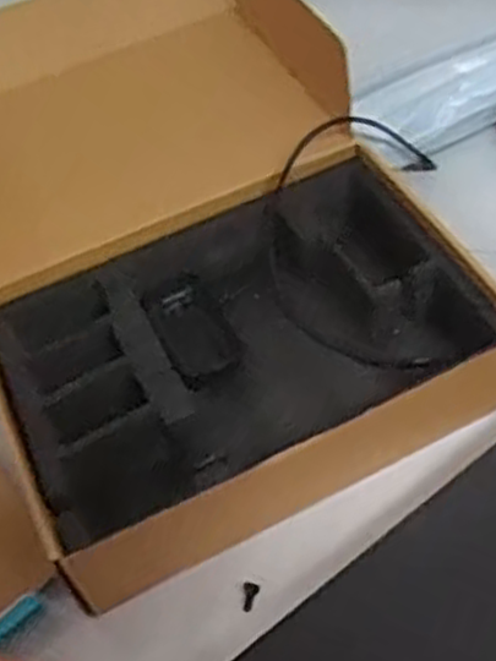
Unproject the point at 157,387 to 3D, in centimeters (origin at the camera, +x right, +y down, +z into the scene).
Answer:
(-6.5, 4.1, 68.0)

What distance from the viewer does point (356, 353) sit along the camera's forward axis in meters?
0.738

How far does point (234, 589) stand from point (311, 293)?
25.3 cm

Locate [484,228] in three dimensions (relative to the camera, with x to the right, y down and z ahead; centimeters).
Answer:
(23.4, -10.1, 88.4)

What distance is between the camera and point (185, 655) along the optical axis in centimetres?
61.5

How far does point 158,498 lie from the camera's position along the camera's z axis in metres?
0.686

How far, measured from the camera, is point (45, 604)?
652 mm

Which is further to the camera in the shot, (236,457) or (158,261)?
(158,261)

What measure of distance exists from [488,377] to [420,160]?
291 mm

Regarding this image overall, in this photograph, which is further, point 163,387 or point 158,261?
point 158,261

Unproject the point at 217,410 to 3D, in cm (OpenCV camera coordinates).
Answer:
(-2.2, 6.1, 70.5)

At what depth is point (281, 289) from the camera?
766 mm

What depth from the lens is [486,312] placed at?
0.663m

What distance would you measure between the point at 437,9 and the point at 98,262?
62.3 cm

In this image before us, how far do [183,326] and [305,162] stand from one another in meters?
0.183

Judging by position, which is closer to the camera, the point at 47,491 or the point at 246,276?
the point at 47,491

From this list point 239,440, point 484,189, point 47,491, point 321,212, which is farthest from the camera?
point 484,189

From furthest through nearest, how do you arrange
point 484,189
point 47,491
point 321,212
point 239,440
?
point 484,189
point 321,212
point 239,440
point 47,491

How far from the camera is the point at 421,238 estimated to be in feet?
2.397

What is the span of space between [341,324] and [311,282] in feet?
0.147

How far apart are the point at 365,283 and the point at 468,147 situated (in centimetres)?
24.3

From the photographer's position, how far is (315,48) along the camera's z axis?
801 mm

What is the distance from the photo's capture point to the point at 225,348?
746 mm
